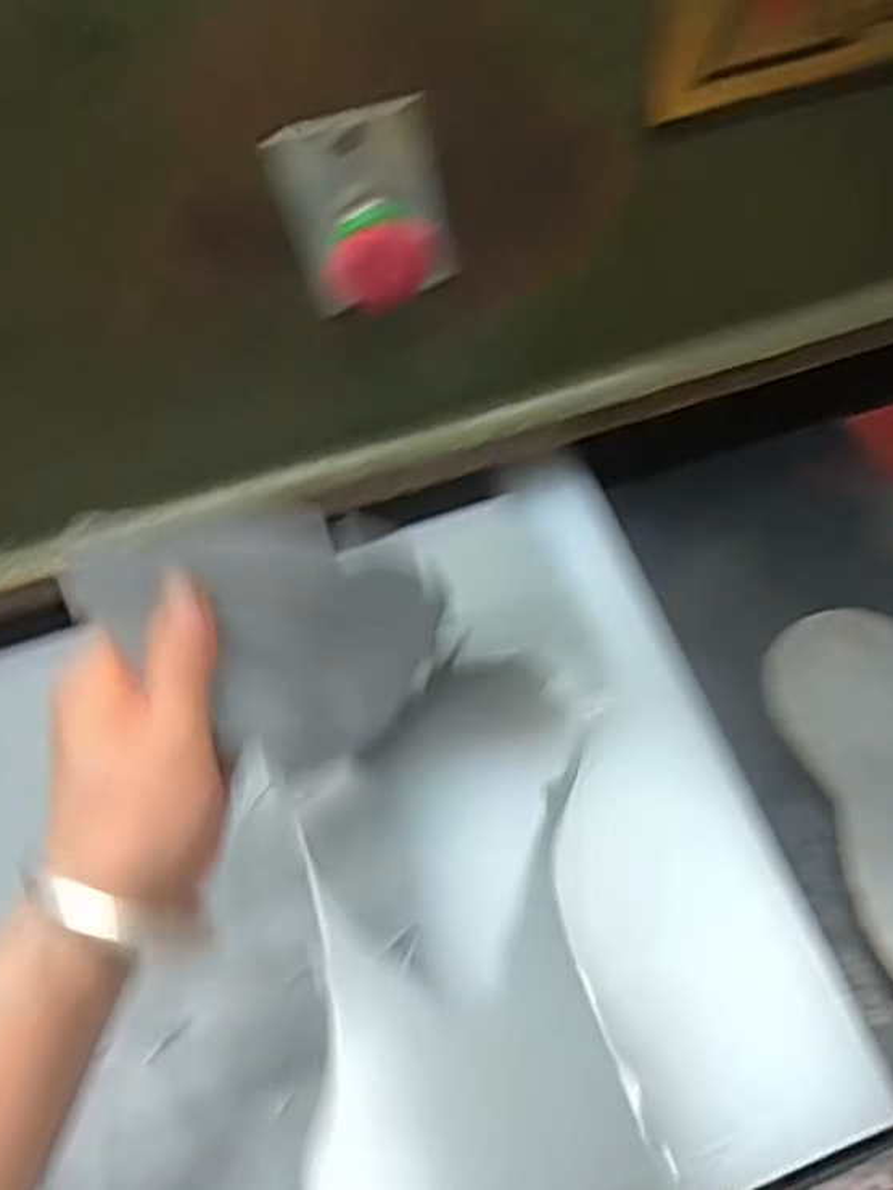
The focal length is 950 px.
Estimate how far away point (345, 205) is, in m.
0.413
